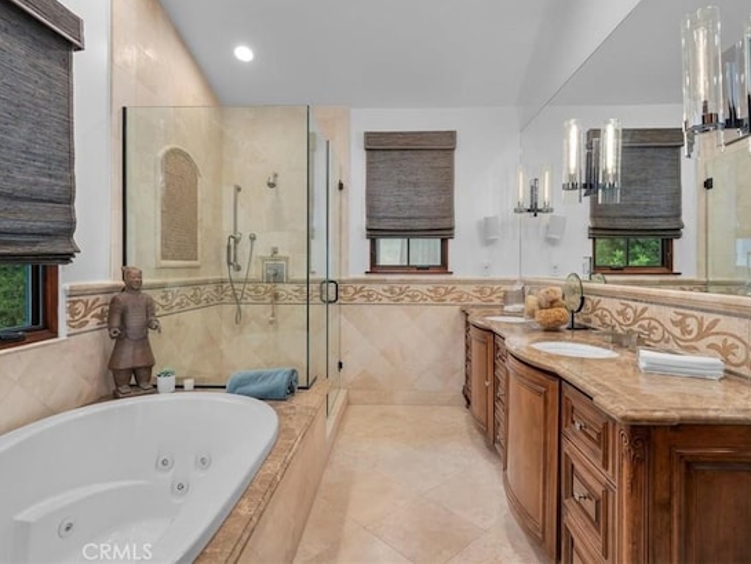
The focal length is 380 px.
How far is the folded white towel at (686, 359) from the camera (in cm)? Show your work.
Endpoints: (638, 357), (722, 361)
Physical size: about 28.0 cm
Apparent size = sqrt((722 - 638)^2 + (361 - 357)^2) = 84 px
Depth = focal length * physical size / apparent size = 380 * 28.0 / 84 = 126.7 cm
